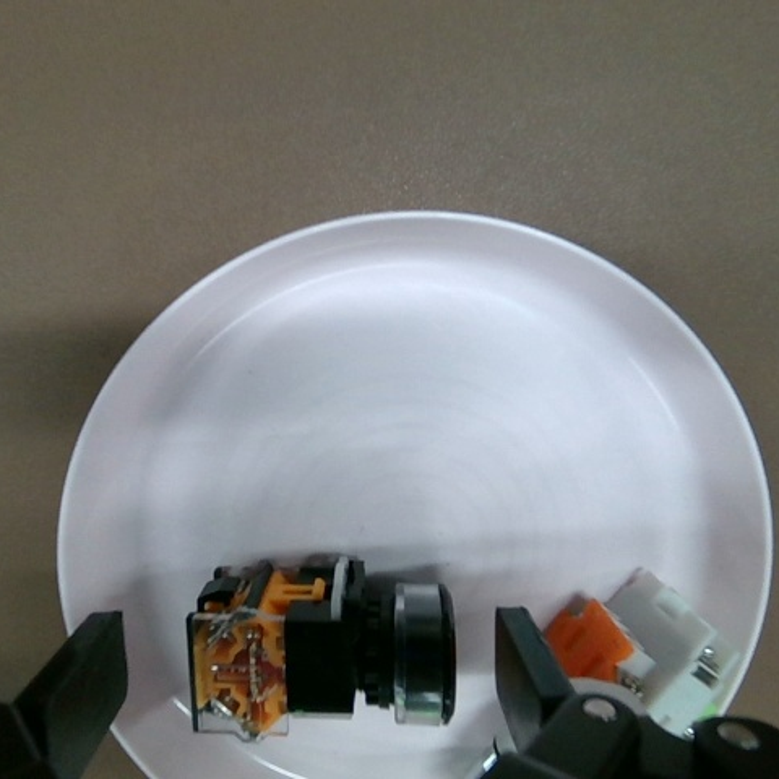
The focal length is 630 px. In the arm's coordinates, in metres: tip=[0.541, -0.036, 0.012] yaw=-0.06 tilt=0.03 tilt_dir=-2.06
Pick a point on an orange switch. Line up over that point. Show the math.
Orange switch: pixel (323, 649)
Where the gripper would land: (309, 620)
Error right in the image: about 0.004 m
Error up in the image: about -0.002 m
Image right, in the arm's axes = (cos(yaw), sin(yaw)) = (cos(-0.06), sin(-0.06)) = (0.998, -0.060)
Image up, in the arm's axes = (-sin(yaw), cos(yaw)) = (0.060, 0.998)
Move = error right * image right + error up * image up = 0.004 * (0.998, -0.060) + (-0.002) * (0.060, 0.998) = (0.004, -0.002) m
Target = tip + move = (0.541, -0.036) + (0.004, -0.002) = (0.545, -0.038) m
Length of the move = sqrt(0.004^2 + (-0.002)^2) = 0.004 m
Lined up before moving (within 0.02 m)? 0.004 < 0.02, so yes
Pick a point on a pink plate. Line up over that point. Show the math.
Pink plate: pixel (413, 406)
Where the gripper would land: (309, 620)
Error right in the image: about 0.028 m
Error up in the image: about 0.054 m
Image right, in the arm's axes = (cos(yaw), sin(yaw)) = (cos(-0.06), sin(-0.06)) = (0.998, -0.060)
Image up, in the arm's axes = (-sin(yaw), cos(yaw)) = (0.060, 0.998)
Move = error right * image right + error up * image up = 0.028 * (0.998, -0.060) + 0.054 * (0.060, 0.998) = (0.031, 0.052) m
Target = tip + move = (0.541, -0.036) + (0.031, 0.052) = (0.572, 0.016) m
Length of the move = sqrt(0.031^2 + 0.052^2) = 0.061 m
Lined up before moving (within 0.02 m)? 0.061 >= 0.02, so no
